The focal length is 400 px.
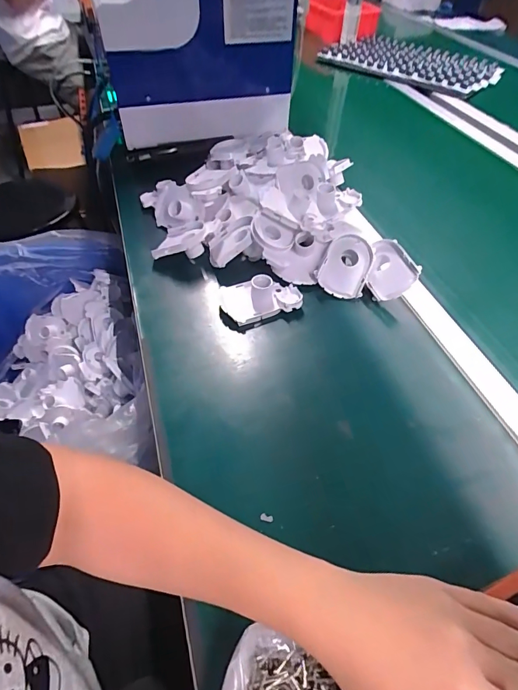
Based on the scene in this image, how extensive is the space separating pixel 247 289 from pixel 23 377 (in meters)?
0.578

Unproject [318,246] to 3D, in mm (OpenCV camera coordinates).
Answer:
(81, -135, 544)

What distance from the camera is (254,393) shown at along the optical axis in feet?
1.452

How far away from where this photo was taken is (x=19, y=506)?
240 mm

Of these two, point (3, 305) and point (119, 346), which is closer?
point (119, 346)

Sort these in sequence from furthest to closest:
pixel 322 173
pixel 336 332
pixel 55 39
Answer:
pixel 55 39
pixel 322 173
pixel 336 332

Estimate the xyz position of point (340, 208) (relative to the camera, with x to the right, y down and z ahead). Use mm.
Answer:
(118, -197, 575)

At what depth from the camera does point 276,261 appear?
1.741ft

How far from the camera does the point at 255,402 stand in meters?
0.436

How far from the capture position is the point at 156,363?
445 mm

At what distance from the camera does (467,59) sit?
1.077 m

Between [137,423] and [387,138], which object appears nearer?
[137,423]

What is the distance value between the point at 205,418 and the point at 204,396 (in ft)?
0.083

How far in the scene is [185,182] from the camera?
1.976ft

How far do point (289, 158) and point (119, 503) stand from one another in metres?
0.553

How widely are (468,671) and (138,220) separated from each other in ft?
2.120

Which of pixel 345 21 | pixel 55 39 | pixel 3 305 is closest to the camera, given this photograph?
pixel 3 305

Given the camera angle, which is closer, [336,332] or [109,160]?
[336,332]

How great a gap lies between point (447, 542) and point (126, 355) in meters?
0.556

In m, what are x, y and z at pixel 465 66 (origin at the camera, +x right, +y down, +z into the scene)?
(0.546, -0.736, 1.049)

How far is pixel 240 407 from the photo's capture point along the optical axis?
43.1cm

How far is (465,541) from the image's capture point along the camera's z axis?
34.6 cm

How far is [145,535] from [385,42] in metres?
1.409
